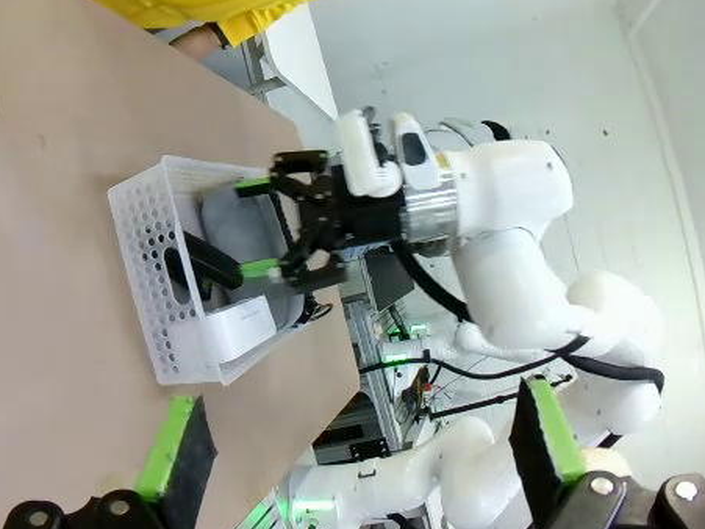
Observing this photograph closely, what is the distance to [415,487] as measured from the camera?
0.98 meters

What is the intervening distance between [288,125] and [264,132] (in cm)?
16.9

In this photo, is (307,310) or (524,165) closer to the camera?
(524,165)

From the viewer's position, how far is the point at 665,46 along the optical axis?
2.83 metres

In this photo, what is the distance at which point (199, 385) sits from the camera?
1.923 ft

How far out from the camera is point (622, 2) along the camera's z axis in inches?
122.23

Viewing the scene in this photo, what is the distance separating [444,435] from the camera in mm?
1017

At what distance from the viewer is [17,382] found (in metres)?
0.35

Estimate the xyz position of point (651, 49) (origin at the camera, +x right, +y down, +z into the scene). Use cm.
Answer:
(187.5, -129.5, 300.3)

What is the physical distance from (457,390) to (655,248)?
154.1cm

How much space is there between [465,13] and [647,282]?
6.508 ft

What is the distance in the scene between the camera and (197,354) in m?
0.50

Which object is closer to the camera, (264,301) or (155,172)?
(155,172)

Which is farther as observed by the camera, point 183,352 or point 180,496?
point 183,352

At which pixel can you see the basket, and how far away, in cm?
[155, 266], 49.5 cm

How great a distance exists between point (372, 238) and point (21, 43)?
0.38m

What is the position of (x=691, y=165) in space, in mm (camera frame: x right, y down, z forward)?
(2043, -560, 2943)

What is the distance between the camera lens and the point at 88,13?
519 mm
